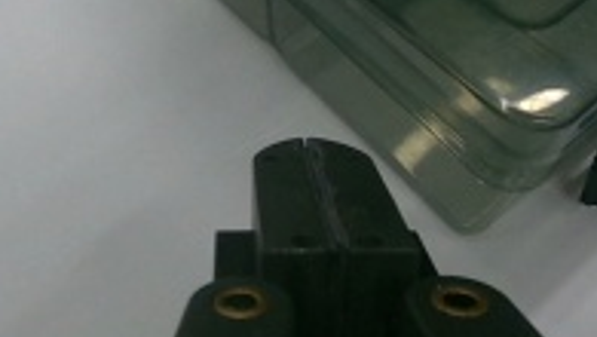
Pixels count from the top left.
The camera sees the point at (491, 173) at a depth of 4.5 inches.
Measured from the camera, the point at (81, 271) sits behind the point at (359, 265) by 2.4 inches.
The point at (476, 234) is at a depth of 5.5 inches.
